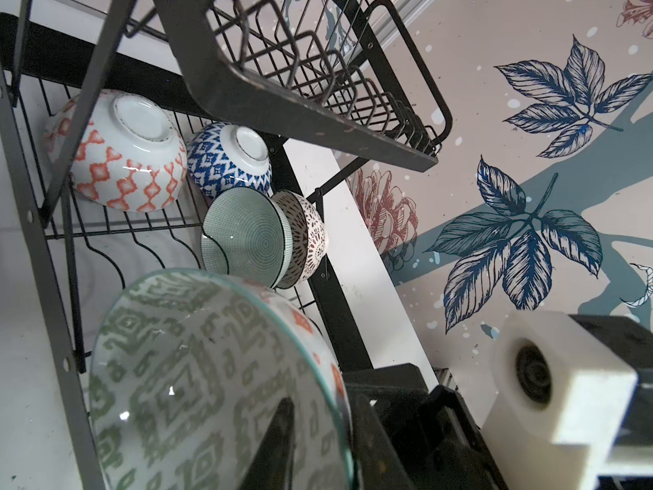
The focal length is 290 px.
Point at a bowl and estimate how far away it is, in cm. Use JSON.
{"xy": [129, 169], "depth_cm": 24.5}
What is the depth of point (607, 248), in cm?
49.7
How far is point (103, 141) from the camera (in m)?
0.233
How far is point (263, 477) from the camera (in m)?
0.063
